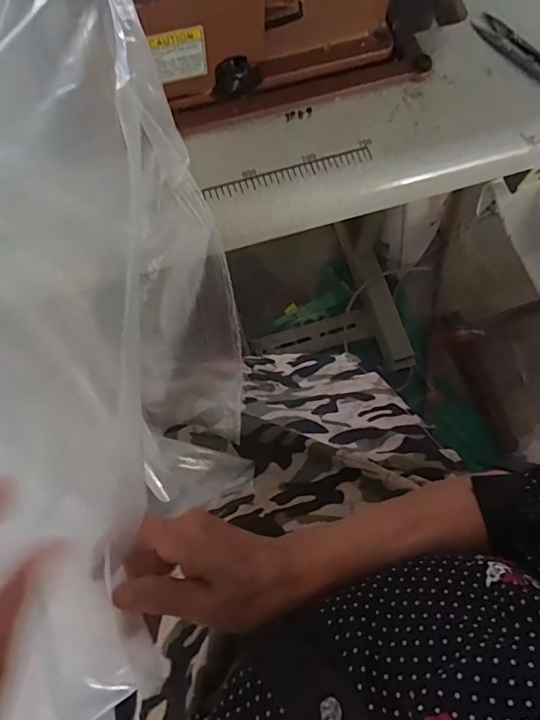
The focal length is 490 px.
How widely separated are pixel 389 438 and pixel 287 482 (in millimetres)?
147

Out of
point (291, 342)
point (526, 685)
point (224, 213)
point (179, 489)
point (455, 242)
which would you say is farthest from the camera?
point (455, 242)

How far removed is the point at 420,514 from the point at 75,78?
1.155 feet

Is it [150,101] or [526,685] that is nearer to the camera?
[526,685]

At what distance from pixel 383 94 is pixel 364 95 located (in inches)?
0.66

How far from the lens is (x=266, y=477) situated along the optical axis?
0.485 metres

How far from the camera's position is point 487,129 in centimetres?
43.7

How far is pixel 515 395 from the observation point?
3.600ft

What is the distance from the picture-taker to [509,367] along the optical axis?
110.0cm

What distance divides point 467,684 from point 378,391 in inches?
17.28

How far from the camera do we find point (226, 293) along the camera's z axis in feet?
1.255

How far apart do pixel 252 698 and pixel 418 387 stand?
0.885m

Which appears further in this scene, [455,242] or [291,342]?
[455,242]

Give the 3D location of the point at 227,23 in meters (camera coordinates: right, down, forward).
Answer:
(-0.031, -0.244, 0.369)

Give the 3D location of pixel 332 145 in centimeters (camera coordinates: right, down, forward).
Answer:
(5.2, -17.9, 42.1)

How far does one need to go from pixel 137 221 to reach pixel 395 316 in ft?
2.685

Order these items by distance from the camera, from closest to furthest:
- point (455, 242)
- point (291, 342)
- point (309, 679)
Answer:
point (309, 679)
point (291, 342)
point (455, 242)

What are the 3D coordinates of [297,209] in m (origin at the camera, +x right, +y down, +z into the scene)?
(0.022, -0.122, 0.408)

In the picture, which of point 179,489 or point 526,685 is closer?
point 526,685

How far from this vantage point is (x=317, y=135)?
42.3cm

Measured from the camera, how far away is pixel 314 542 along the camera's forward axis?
12.21 inches

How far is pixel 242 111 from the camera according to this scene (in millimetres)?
432

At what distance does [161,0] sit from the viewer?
0.352 meters
